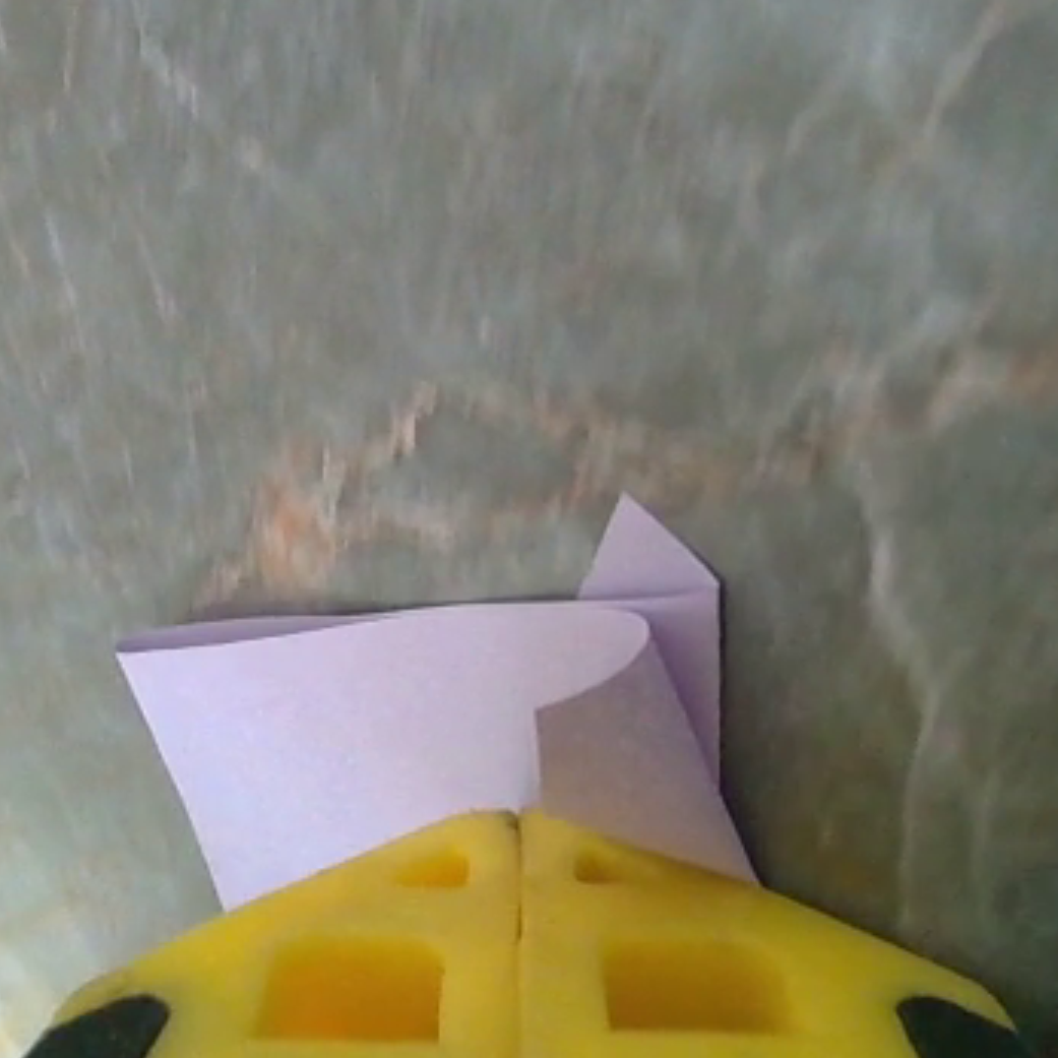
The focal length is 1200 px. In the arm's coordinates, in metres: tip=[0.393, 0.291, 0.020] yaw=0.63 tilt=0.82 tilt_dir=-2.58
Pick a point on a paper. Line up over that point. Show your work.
Paper: pixel (364, 721)
Where the gripper would land: (541, 864)
Offset right in the picture ≈ -0.020 m
Offset up in the picture ≈ 0.003 m
Picture right, in the arm's axes = (cos(yaw), sin(yaw)) = (cos(0.63), sin(0.63)) = (0.808, 0.589)
Picture up, in the arm's axes = (-sin(yaw), cos(yaw)) = (-0.589, 0.808)
Move = offset right × picture right + offset up × picture up = -0.020 × (0.808, 0.589) + 0.003 × (-0.589, 0.808) = (-0.018, -0.009) m
Goal = tip + move = (0.393, 0.291) + (-0.018, -0.009) = (0.375, 0.282) m
Length of the move = √((-0.018)² + (-0.009)²) = 0.02012 m
Lined up to begin with (within 0.02 m)? 0.02012 ≥ 0.02, so no
